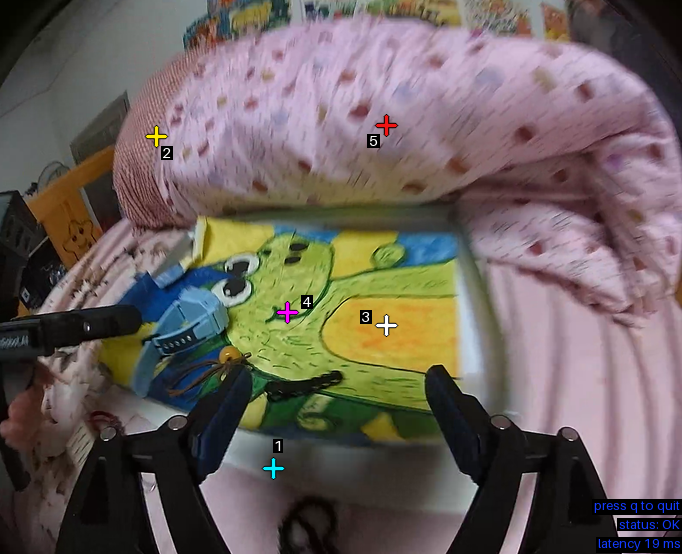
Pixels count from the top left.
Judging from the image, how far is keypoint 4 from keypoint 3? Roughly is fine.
about 90 millimeters

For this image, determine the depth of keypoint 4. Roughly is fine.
about 238 millimeters

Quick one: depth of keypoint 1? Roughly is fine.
about 137 millimeters

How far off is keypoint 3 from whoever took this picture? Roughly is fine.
about 214 millimeters

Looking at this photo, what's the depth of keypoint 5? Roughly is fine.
about 184 millimeters

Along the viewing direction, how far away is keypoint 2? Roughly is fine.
about 293 millimeters

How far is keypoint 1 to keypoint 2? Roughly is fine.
about 445 millimeters

